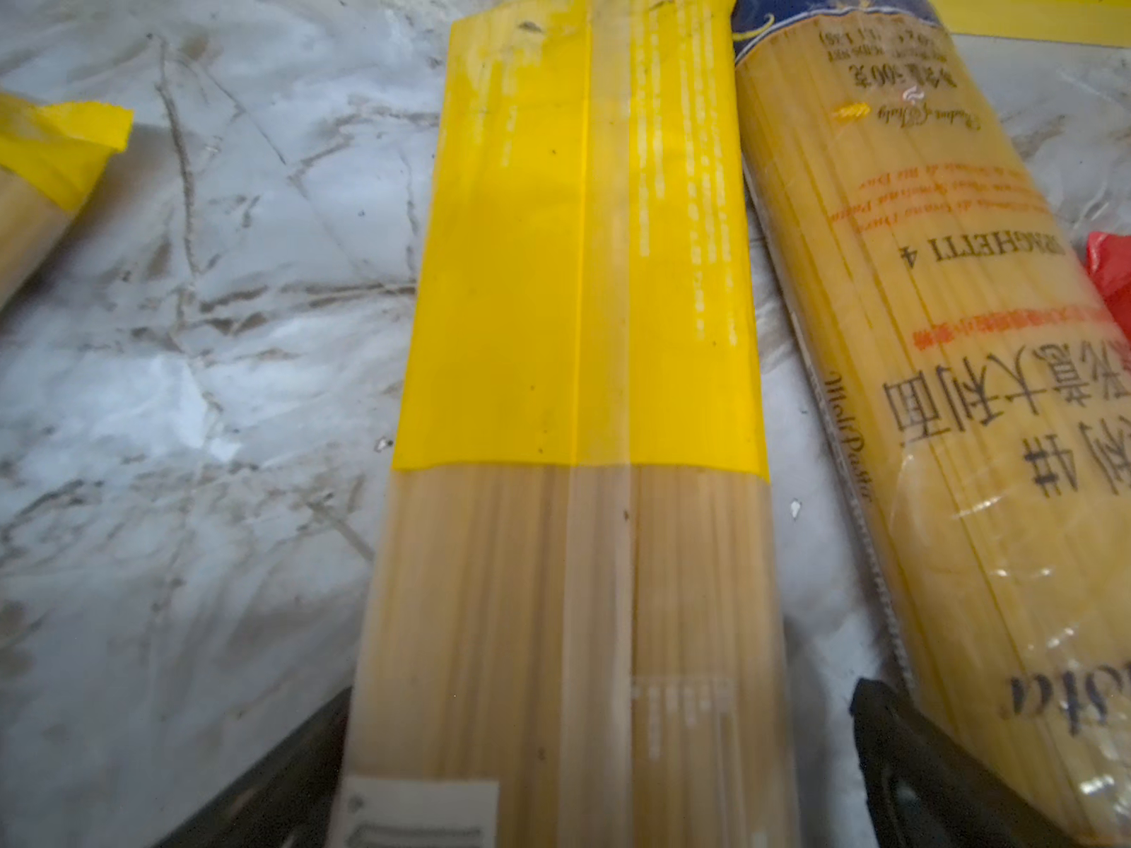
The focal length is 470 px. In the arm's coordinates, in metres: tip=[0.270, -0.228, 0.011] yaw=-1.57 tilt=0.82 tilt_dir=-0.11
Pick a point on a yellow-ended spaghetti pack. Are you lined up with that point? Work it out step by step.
Yellow-ended spaghetti pack: pixel (578, 295)
Where the gripper would land if lowered straight down: (612, 720)
Offset right in the picture ≈ -0.009 m
Offset up in the picture ≈ 0.077 m
Picture right, in the arm's axes = (cos(yaw), sin(yaw)) = (cos(-1.57), sin(-1.57)) = (0.001, -1.000)
Picture up, in the arm's axes = (-sin(yaw), cos(yaw)) = (1.000, 0.001)
Move = offset right × picture right + offset up × picture up = -0.009 × (0.001, -1.000) + 0.077 × (1.000, 0.001) = (0.077, 0.009) m
Target = tip + move = (0.270, -0.228) + (0.077, 0.009) = (0.347, -0.219) m
Length of the move = √(0.077² + 0.009²) = 0.078 m
Lined up (within 0.02 m)? 0.078 ≥ 0.02, so no
